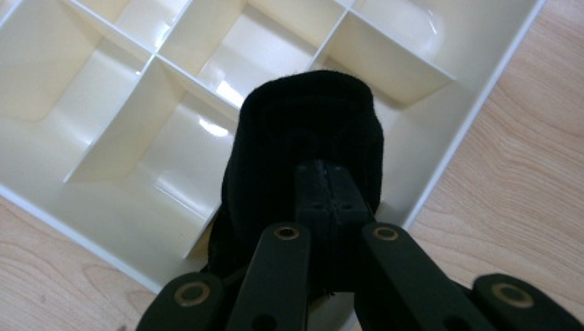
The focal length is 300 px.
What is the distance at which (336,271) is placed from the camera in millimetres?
79

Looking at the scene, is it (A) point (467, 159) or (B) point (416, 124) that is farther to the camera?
(A) point (467, 159)

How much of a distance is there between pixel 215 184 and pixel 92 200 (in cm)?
6.1

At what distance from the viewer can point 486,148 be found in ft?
0.600

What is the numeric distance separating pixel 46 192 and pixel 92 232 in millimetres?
25

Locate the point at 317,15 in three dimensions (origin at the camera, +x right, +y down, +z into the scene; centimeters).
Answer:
(1.3, -7.4, 14.8)

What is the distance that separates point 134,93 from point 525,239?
0.228 m

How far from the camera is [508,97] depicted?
0.186 meters

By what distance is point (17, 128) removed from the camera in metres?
0.151

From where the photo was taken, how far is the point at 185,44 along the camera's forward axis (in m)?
0.141

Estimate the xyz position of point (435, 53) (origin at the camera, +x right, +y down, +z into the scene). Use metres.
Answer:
(0.087, -0.068, 0.180)

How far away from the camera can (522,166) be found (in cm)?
18.3

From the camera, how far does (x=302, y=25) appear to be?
163mm

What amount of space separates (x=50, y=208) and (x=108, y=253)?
24 mm

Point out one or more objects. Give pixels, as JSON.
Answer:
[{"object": "black sock", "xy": [303, 138]}]

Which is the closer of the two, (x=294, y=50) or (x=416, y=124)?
(x=416, y=124)

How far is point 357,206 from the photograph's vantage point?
0.077 meters
